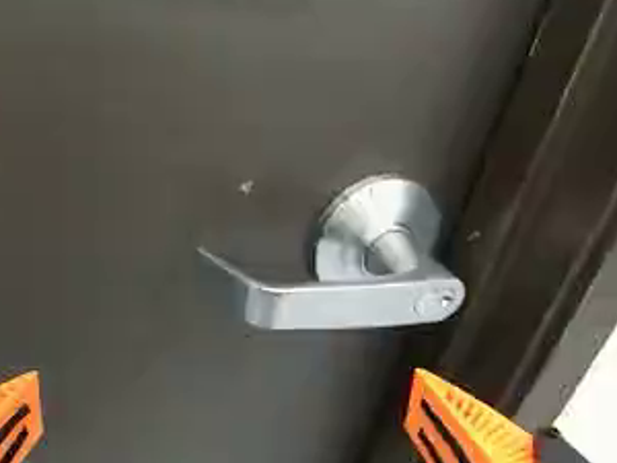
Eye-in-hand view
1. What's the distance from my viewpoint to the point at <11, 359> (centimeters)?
Approx. 25.5 centimetres
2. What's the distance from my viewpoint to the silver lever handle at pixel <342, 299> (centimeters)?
Approx. 24.7 centimetres
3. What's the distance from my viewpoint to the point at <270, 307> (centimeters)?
Approx. 23.5 centimetres
